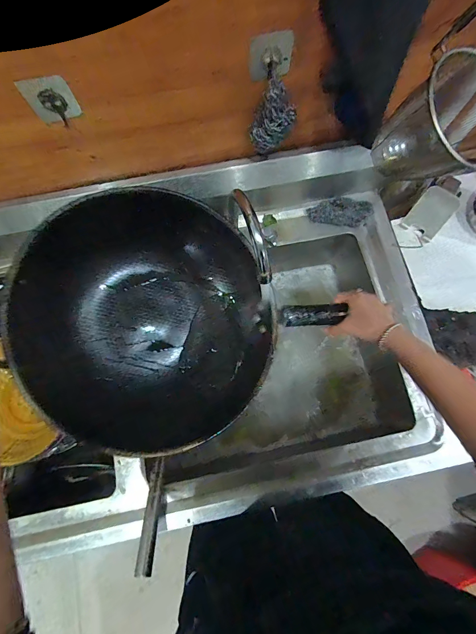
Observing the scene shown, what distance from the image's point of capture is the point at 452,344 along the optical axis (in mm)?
592

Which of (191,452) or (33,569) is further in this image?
(33,569)

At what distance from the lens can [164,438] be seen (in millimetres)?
481

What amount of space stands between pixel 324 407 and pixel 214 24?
0.708 m

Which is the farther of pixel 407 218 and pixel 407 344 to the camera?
pixel 407 218

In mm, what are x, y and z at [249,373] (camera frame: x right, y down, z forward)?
(18, 93, 527)

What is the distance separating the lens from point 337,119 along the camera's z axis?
1.562 ft

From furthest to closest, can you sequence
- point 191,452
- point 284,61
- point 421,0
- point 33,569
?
1. point 33,569
2. point 191,452
3. point 284,61
4. point 421,0

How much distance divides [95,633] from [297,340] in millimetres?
1270

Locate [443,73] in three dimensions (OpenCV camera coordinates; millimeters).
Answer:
(299, -353, 460)

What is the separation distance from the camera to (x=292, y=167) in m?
0.625

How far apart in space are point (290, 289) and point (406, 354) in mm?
406

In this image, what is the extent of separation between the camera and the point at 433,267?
622 millimetres

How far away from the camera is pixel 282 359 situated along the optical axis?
0.758 metres

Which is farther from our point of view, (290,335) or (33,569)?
(33,569)

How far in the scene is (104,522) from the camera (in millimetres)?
532

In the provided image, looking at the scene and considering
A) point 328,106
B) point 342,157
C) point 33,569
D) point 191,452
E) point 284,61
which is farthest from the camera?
point 33,569

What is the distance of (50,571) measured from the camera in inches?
49.77

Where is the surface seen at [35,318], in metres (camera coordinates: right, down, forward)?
(-0.260, 0.002, 0.406)

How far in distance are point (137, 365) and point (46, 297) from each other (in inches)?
6.14

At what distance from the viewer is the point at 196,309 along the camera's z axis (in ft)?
1.717

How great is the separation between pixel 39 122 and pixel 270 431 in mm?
697

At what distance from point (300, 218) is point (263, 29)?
12.71 inches
